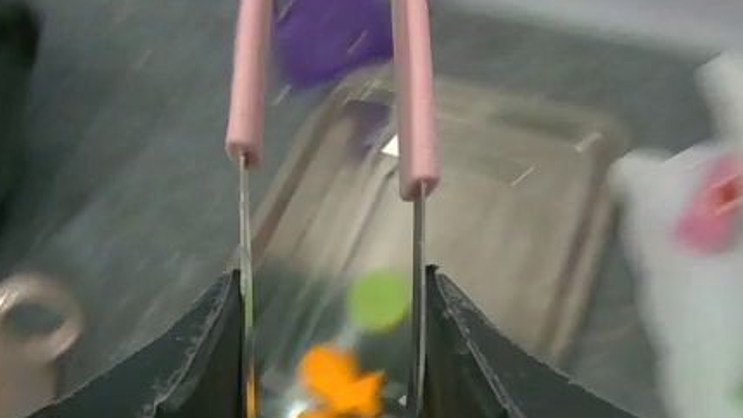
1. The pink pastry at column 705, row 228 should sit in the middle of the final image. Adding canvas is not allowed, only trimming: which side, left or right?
left
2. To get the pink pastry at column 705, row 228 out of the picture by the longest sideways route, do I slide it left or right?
left
